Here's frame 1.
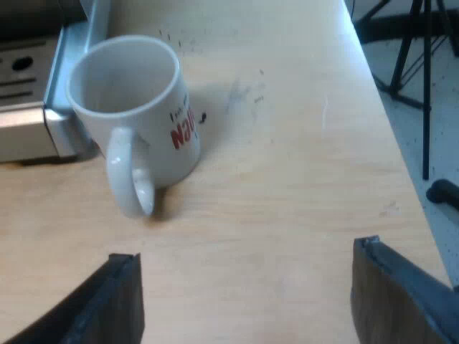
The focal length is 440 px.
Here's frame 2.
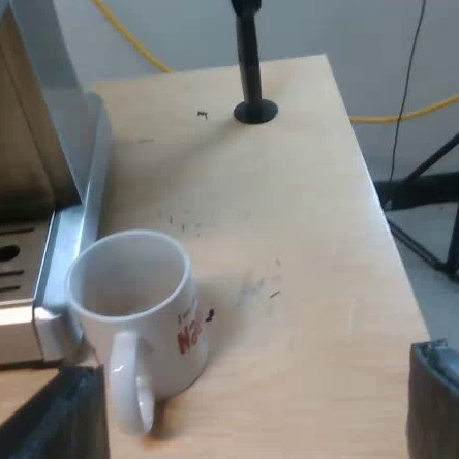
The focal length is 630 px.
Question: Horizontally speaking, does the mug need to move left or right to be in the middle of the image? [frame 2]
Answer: Right

